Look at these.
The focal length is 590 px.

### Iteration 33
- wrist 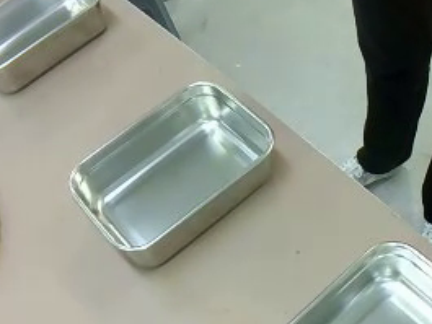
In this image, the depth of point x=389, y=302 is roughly 19.1 inches.
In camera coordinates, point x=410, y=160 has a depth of 62.6 inches.
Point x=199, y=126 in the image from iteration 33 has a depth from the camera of 24.8 inches.

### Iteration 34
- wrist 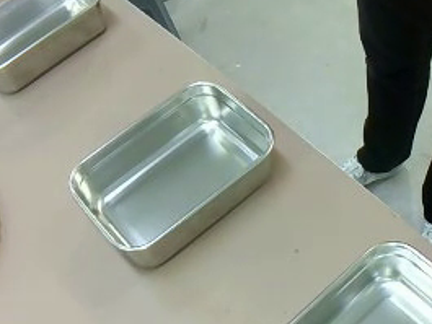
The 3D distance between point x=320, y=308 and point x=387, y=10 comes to 29.8 inches.
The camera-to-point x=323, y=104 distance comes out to 70.2 inches.
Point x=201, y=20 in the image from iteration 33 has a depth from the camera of 83.6 inches.
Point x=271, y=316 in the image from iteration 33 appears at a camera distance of 19.7 inches.

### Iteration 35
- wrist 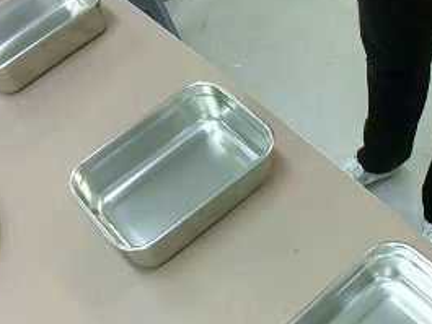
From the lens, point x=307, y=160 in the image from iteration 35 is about 23.3 inches away.

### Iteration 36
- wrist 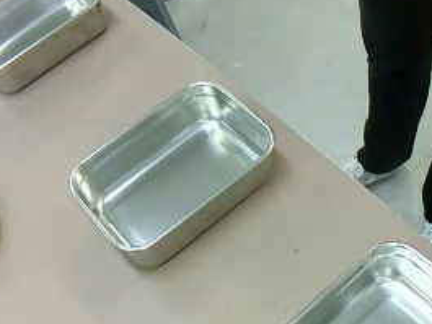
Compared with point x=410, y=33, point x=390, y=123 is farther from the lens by 10.9 inches.
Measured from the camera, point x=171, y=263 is 21.7 inches away.
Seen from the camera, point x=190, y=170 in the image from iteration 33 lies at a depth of 23.9 inches.
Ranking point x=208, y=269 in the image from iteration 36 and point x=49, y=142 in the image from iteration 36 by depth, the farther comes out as point x=49, y=142 in the image from iteration 36.
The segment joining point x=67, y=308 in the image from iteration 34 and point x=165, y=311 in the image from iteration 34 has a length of 3.9 inches.
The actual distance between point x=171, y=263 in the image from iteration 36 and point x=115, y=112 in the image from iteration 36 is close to 8.3 inches.
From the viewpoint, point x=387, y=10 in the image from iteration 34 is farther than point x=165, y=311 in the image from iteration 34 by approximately 20.6 inches.
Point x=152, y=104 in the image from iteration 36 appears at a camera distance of 26.5 inches.
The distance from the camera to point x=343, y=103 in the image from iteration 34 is 69.8 inches.
